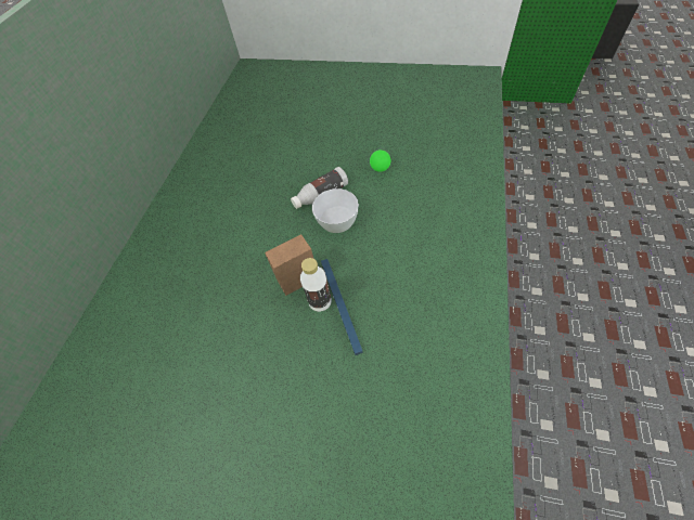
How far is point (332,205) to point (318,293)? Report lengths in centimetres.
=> 30
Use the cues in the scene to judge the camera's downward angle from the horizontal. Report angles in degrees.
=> 56
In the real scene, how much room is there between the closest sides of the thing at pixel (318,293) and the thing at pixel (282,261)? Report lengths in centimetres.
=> 3
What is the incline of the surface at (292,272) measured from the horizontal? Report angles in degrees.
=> 90
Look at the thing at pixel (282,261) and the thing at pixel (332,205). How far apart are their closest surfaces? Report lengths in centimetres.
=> 9
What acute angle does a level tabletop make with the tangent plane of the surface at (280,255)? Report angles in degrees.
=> 0
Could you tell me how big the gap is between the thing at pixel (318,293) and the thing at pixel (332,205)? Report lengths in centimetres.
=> 15
